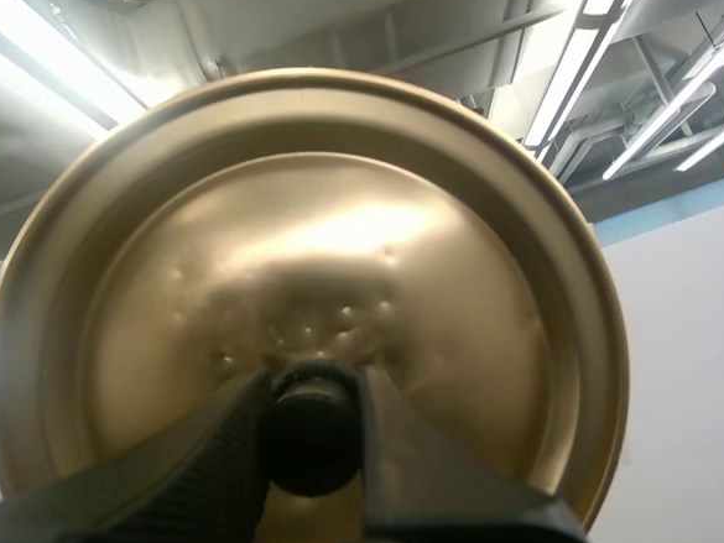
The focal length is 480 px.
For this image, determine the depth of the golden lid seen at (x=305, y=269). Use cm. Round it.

13 cm

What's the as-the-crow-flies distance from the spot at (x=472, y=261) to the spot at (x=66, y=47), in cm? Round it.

140 cm

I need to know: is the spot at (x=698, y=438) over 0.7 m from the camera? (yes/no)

no

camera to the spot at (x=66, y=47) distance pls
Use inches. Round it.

47 in

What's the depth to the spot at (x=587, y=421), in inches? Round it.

5 in

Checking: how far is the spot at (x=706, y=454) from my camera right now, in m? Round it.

0.42 m

